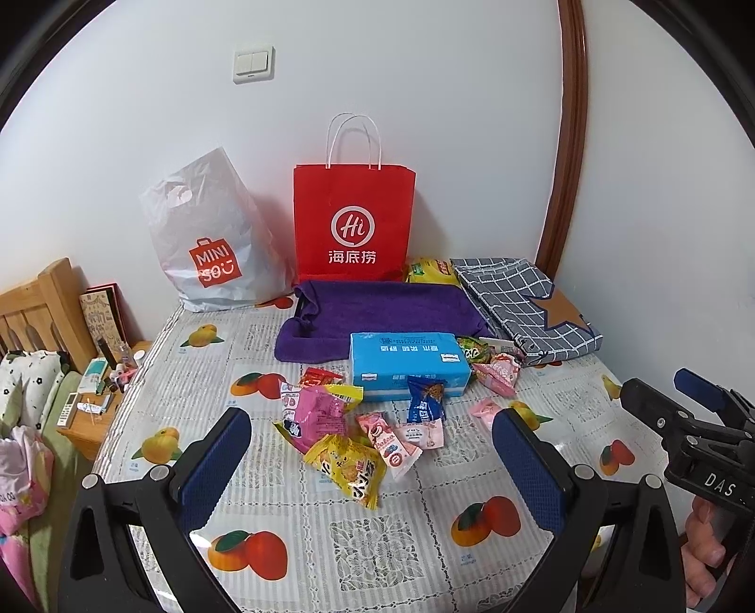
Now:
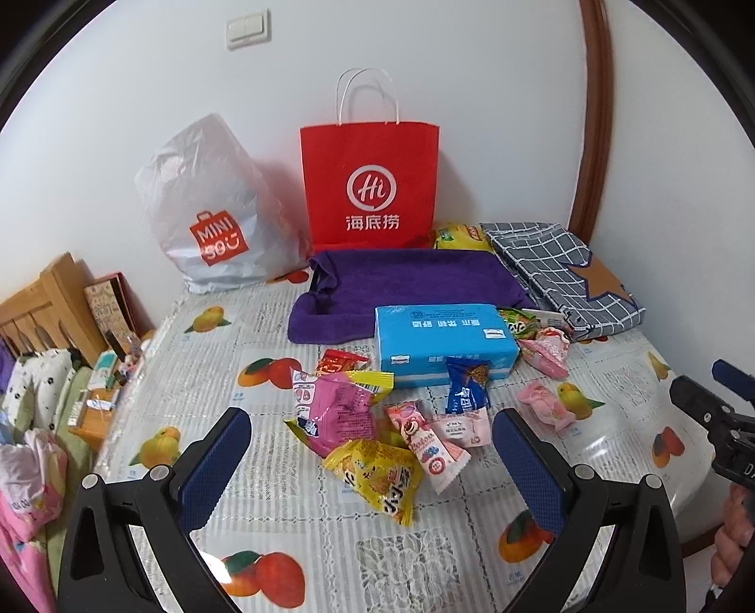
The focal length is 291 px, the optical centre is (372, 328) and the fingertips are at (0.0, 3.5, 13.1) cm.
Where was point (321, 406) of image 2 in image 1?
[304, 411]
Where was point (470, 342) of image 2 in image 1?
[429, 364]
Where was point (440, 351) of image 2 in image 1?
[402, 371]
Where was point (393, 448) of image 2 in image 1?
[361, 445]
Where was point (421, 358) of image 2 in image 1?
[386, 376]
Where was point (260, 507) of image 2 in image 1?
[250, 494]
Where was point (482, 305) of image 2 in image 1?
[442, 334]
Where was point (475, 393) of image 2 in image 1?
[432, 406]
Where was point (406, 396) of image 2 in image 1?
[374, 408]
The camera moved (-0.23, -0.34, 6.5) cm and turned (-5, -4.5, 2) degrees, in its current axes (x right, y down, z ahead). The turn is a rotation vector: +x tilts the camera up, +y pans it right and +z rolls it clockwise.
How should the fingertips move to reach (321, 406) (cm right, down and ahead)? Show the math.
Same point in image 1: (304, 411)
Lens distortion: too large to triangulate
Estimated depth ≈ 23.9 cm
Right of the camera ≈ -4.4 cm
Down from the camera ≈ 6.7 cm
Offset = (right, down, depth) - fingertips = (-4.4, 6.7, 23.9) - (0.0, 3.5, 13.1) = (-4.4, 3.2, 10.8) cm
Between the fingers? no
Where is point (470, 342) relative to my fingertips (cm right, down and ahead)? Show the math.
Same point in image 1: (429, 364)
Lens distortion: too large to triangulate
Estimated depth ≈ 29.6 cm
Right of the camera ≈ 10.4 cm
Down from the camera ≈ 1.5 cm
Offset = (right, down, depth) - fingertips = (10.4, 1.5, 29.6) - (0.0, 3.5, 13.1) = (10.4, -2.0, 16.5) cm
Between the fingers? no
